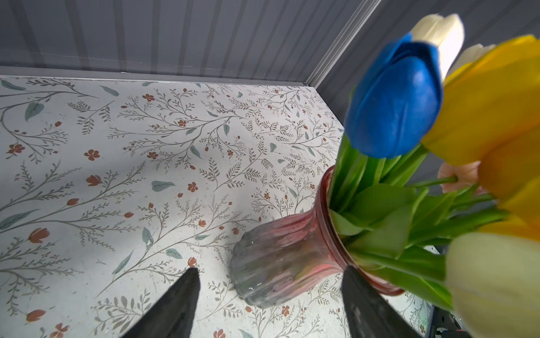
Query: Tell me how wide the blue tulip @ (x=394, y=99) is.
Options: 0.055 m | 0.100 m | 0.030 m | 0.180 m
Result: 0.030 m
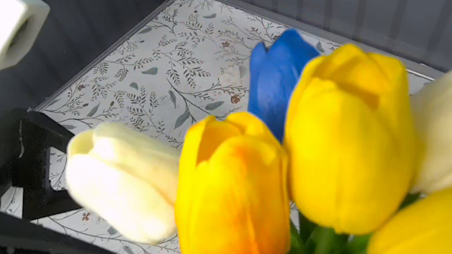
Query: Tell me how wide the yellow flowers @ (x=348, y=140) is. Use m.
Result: 0.030 m.
